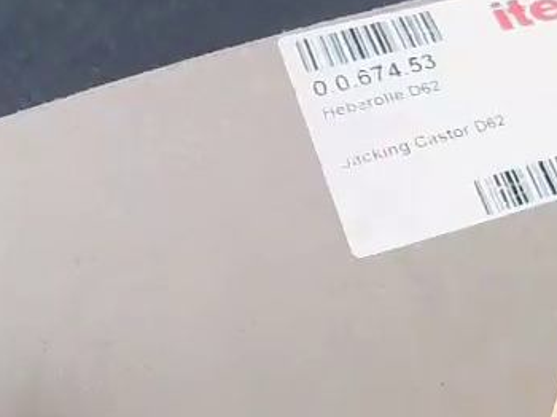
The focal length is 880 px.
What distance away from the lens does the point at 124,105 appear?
0.146 m

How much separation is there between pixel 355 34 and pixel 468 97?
0.89 inches

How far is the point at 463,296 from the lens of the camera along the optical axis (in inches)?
5.16

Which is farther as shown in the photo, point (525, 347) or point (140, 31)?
point (140, 31)

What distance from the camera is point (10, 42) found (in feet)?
0.868

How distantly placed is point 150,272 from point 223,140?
25 mm

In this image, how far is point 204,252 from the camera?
0.444ft

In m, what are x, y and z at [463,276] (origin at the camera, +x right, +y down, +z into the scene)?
(0.029, 0.010, 0.132)

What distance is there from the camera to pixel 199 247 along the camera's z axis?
0.136m

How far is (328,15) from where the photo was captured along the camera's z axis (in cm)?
26.5

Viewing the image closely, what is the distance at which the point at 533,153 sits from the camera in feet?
0.459

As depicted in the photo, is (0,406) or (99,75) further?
(99,75)

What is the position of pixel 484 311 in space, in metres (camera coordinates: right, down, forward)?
(0.032, 0.016, 0.130)

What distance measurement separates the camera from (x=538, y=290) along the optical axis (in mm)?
131

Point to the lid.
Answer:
(147, 315)

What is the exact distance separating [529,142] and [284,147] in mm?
41

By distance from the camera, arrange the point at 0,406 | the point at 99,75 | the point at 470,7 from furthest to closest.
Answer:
the point at 99,75 → the point at 470,7 → the point at 0,406

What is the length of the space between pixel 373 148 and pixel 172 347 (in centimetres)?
4.5
